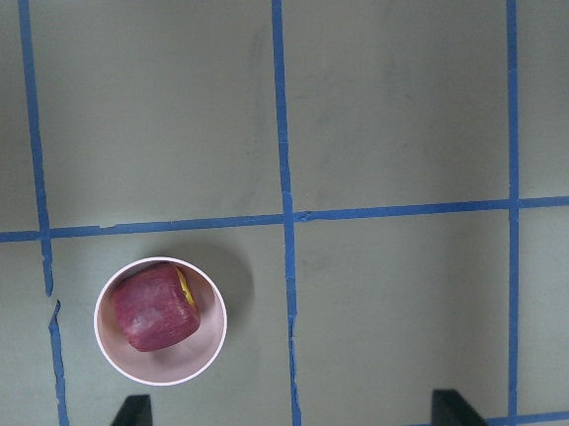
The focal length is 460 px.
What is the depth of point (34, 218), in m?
0.456
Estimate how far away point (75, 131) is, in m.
0.449
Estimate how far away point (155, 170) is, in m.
0.456
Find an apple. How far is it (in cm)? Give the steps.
Position in the image: (155, 306)
Endpoints: (139, 272), (170, 345)
Apparent size = √((170 − 139)² + (345 − 272)²) = 79 px
Physical size ≈ 7.2 cm
Depth = focal length × physical size ÷ apparent size = 460 × 7.2 ÷ 79 = 41.9 cm
